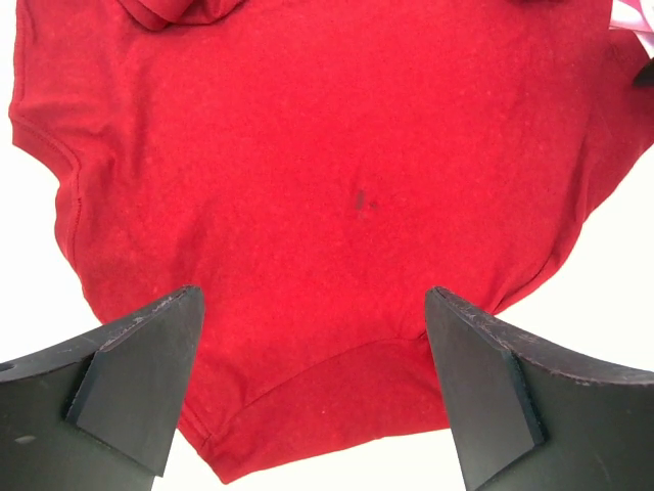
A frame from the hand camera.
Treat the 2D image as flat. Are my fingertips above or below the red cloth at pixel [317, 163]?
Below
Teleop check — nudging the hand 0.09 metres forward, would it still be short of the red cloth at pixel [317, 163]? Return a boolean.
True
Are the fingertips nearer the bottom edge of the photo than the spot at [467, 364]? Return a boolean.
False
